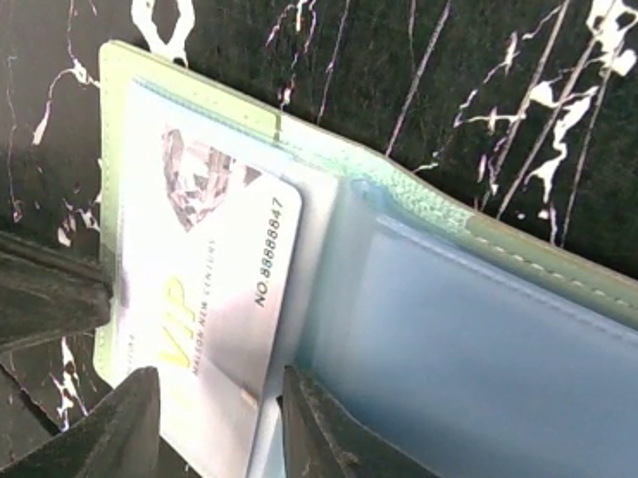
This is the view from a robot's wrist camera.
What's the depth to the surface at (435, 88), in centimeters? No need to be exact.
12 centimeters.

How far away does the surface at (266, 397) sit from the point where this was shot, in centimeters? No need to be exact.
15 centimeters.

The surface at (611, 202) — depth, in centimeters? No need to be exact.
10 centimeters.

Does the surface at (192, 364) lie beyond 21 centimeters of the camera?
No.

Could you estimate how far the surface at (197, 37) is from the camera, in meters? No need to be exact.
0.15 meters.

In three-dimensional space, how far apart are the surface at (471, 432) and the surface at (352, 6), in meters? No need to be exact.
0.08 meters.

